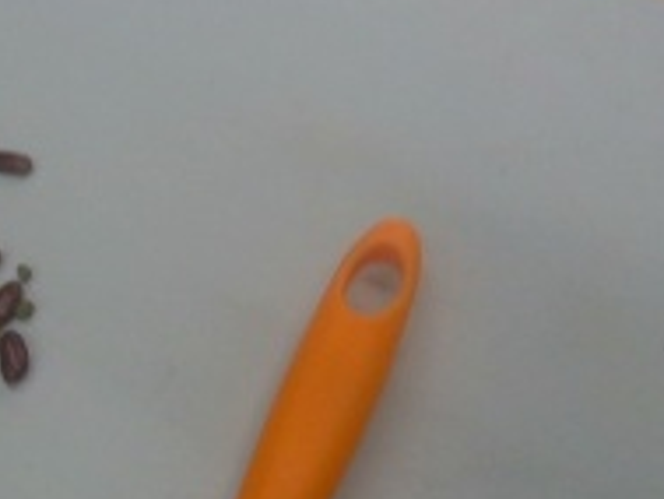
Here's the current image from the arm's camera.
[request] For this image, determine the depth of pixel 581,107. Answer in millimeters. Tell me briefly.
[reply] 281 mm or so.
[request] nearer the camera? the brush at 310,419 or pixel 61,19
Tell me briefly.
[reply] That would be the brush at 310,419.
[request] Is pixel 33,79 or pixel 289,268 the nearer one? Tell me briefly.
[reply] pixel 289,268
